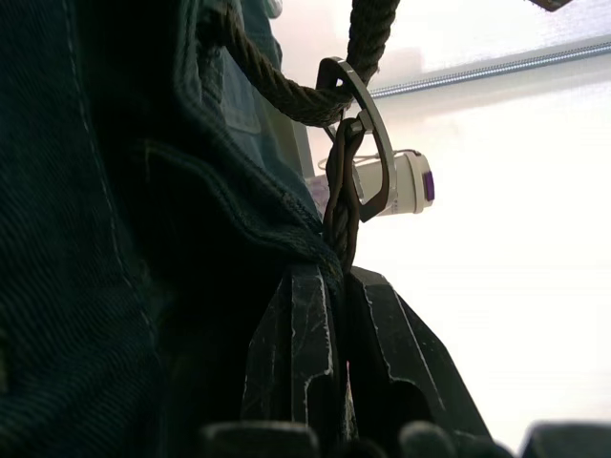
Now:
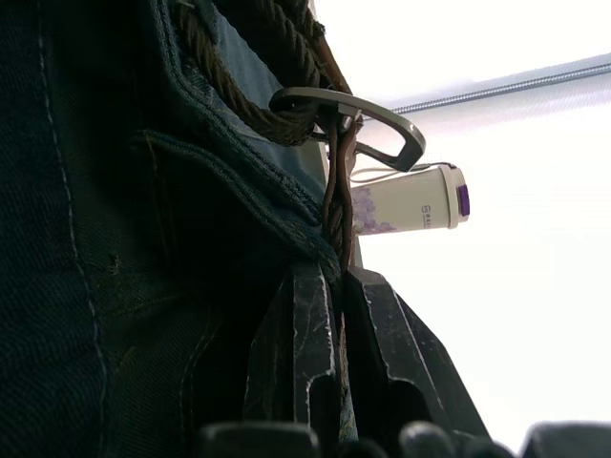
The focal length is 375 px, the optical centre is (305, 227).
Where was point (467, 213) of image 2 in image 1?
[432, 198]
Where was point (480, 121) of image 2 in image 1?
[440, 108]
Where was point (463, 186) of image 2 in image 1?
[428, 172]
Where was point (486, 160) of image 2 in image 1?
[445, 146]
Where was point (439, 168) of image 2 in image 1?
[405, 155]
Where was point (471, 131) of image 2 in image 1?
[431, 117]
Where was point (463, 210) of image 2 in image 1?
[428, 195]
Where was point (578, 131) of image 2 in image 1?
[528, 118]
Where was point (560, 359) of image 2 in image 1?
[512, 331]
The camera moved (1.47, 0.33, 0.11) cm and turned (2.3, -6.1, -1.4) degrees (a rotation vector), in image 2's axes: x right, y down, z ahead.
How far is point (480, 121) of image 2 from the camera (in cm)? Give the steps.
In image 1: (440, 108)
Lens distortion: small
Corrected for the turn = (440, 108) rotated by (-2.3, 6.1, 1.4) degrees = (488, 123)
Shift in x = 488 - 480 = 8 px, too small to triangulate
Estimated depth ≈ 74.3 cm
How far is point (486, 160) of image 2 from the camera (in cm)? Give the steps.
In image 1: (445, 146)
Lens distortion: small
Corrected for the turn = (445, 146) rotated by (-2.3, 6.1, 1.4) degrees = (493, 162)
Shift in x = 493 - 486 = 7 px, too small to triangulate
Estimated depth ≈ 74.7 cm
